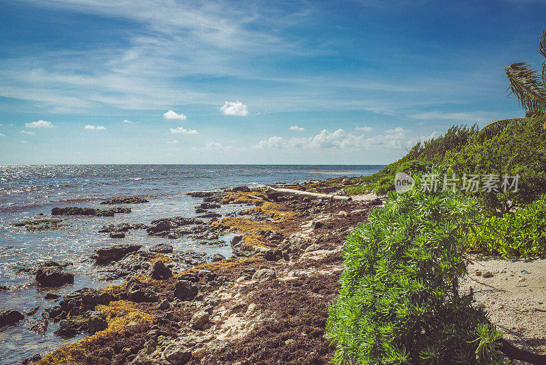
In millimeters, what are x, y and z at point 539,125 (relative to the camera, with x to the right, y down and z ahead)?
(8021, -1715, 8906)

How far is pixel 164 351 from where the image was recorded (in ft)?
17.3

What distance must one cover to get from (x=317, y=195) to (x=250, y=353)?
1970cm

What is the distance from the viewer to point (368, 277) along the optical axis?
9.09 ft

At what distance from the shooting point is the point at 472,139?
8.24m

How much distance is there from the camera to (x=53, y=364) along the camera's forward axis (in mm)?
5371

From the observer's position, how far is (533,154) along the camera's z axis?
7293 millimetres

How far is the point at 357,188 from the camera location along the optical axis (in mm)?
22062

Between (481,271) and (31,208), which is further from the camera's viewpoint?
(31,208)

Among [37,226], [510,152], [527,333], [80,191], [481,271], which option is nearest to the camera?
[527,333]

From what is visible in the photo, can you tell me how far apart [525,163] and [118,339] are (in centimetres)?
1010

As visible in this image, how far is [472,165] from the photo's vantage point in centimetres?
768

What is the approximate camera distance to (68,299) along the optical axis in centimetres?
768

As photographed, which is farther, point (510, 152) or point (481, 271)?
point (510, 152)

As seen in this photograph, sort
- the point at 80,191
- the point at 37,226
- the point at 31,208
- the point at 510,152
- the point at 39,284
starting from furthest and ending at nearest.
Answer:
1. the point at 80,191
2. the point at 31,208
3. the point at 37,226
4. the point at 39,284
5. the point at 510,152

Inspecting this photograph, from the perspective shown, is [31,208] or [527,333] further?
[31,208]

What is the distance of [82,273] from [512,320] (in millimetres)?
11895

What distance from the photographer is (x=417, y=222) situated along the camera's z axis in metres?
2.67

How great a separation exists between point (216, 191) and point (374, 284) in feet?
123

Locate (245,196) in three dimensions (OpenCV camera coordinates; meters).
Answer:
(-2.76, 1.40, 29.53)

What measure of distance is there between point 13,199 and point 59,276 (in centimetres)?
3178

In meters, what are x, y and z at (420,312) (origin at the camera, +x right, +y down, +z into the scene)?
(1.21, 1.06, 2.43)

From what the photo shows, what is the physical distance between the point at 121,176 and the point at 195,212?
65.4 metres
